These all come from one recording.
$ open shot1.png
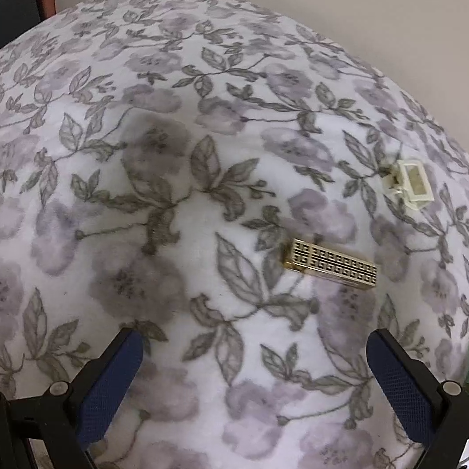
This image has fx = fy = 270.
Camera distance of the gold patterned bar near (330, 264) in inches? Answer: 8.1 in
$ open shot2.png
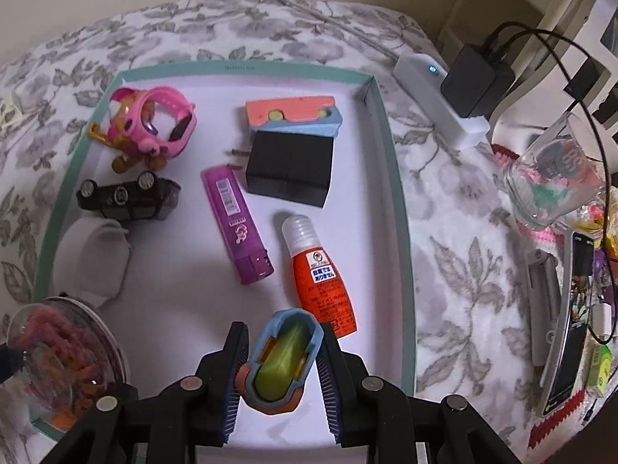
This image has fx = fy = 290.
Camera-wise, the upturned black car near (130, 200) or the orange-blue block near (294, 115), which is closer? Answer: the upturned black car
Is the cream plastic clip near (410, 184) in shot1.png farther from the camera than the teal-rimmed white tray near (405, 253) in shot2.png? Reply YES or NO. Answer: YES
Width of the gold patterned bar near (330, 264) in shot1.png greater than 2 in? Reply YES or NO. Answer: NO
